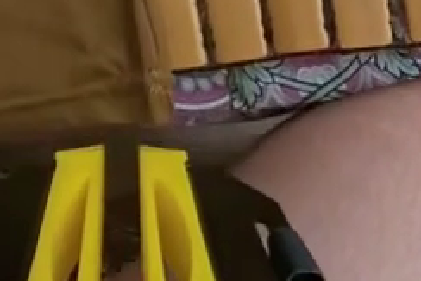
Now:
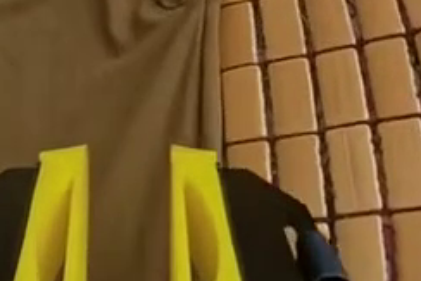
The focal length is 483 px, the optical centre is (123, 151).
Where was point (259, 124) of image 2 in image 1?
out of view
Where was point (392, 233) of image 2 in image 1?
out of view
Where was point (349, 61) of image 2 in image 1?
out of view
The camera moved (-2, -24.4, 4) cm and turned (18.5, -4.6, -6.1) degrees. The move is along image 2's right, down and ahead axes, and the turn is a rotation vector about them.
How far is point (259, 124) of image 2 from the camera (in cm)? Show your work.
In image 1: out of view, so can't triangulate
Depth by eye: about 20.5 cm
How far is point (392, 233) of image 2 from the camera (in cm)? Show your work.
In image 1: out of view, so can't triangulate
Depth by eye: about 16.6 cm
